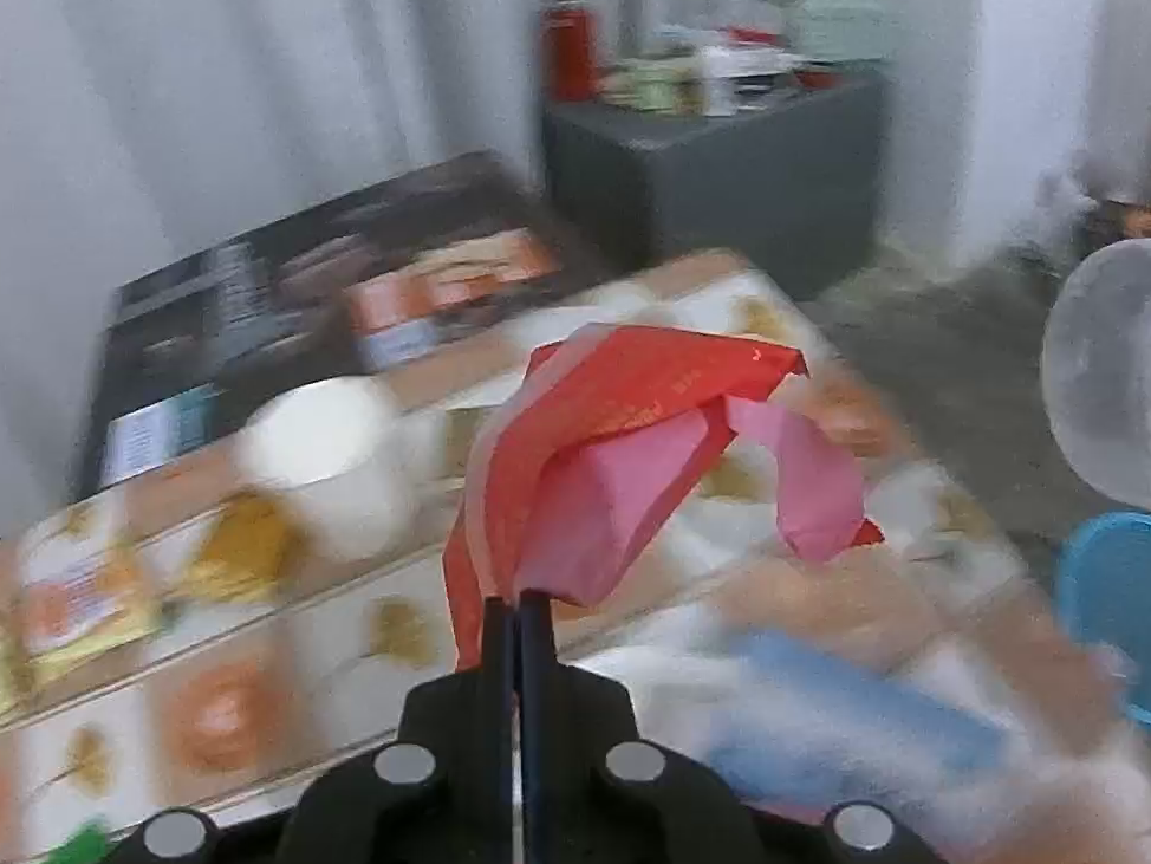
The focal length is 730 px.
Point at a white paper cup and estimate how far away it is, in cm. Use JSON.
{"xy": [322, 448], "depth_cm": 35.2}
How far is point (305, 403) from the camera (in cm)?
37.5
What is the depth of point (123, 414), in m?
0.632
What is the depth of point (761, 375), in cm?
13.8
